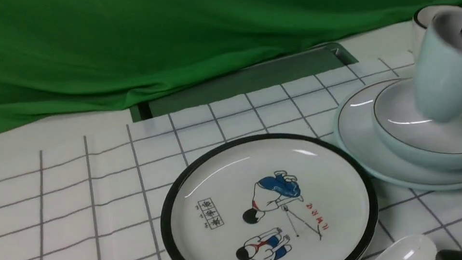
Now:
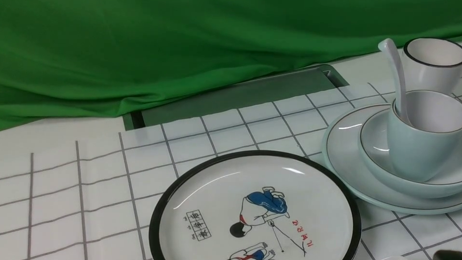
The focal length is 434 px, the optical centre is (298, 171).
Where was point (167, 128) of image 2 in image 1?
[175, 117]
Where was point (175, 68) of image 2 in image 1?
[179, 55]
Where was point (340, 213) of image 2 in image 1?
[355, 194]
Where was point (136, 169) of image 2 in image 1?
[145, 160]
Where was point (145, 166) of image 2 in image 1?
[155, 156]
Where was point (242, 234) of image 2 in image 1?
[255, 220]
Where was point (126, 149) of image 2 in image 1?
[134, 141]
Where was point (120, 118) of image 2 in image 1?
[127, 110]
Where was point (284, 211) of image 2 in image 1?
[298, 194]
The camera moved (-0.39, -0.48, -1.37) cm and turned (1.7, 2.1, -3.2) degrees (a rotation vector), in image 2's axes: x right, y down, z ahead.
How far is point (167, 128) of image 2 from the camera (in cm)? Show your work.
In image 1: (175, 117)
Lens distortion: small
Without the rotation = (175, 117) rotated by (-1.7, -2.1, 3.2) degrees = (161, 122)
Disparity in x = 161 − 167 = -6 px, too small to triangulate
Estimated depth ≈ 52.0 cm
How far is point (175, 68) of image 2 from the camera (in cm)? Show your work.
In image 1: (179, 55)
Lens distortion: small
Without the rotation = (179, 55) rotated by (-1.7, -2.1, 3.2) degrees = (169, 61)
Disparity in y = 61 − 68 = -7 px, too small to triangulate
Estimated depth ≈ 56.6 cm
